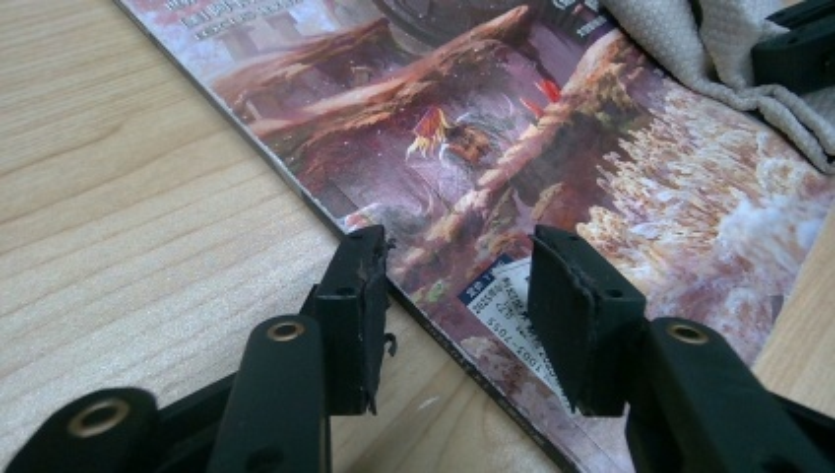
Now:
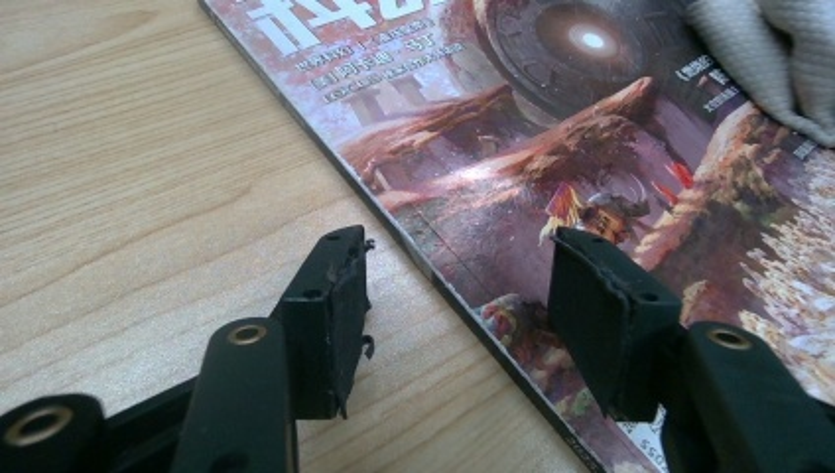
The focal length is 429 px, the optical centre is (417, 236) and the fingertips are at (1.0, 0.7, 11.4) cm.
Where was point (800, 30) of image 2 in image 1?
out of view
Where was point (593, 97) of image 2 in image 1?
[470, 24]
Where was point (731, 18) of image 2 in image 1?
out of view
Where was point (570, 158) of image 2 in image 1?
[442, 83]
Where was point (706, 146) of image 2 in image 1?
[575, 65]
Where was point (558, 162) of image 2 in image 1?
[430, 87]
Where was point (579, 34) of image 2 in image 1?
out of view
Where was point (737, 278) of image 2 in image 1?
[591, 179]
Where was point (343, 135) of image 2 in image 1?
[215, 70]
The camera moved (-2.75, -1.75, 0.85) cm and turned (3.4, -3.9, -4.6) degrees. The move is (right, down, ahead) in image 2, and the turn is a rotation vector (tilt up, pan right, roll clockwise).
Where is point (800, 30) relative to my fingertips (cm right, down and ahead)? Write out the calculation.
In image 1: out of view, so can't triangulate
Depth by eye ≈ 15.4 cm
Right of the camera = (x − centre x) × depth / focal length = (800 − 417) × 15.4 / 429 = 13.7 cm
Down from the camera = (y − centre y) × depth / focal length = (30 − 236) × 15.4 / 429 = -7.4 cm
Offset = (right, down, depth) − fingertips = (13.7, -7.4, 15.4) − (1.0, 0.7, 11.4) = (12.7, -8.1, 4.0) cm
Between the fingers? no
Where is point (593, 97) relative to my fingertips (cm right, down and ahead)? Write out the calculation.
In image 1: (470, 24)
Lens distortion: small
With the camera's turn undone = (470, 24) rotated by (-3.4, 3.9, 4.6) degrees = (514, 58)
Shift in x = 514 − 593 = -79 px
Pixels from centre = 514 − 417 = 97 px
Depth = (focal length × move right − pixels from centre × move ahead) / shift = (429 × (-2.75) − 97 × 0.85) / (-79) = (-1179.75 − 82.45) / (-79) = -1262.2 / (-79) = 16.0 cm
Right of the camera = (x − centre x) × depth / focal length = (593 − 417) × 16.0 / 429 = 6.6 cm
Down from the camera = (y − centre y) × depth / focal length = (97 − 236) × 16.0 / 429 = -5.2 cm
Offset = (right, down, depth) − fingertips = (6.6, -5.2, 16.0) − (1.0, 0.7, 11.4) = (5.6, -5.9, 4.6) cm
Between the fingers? no
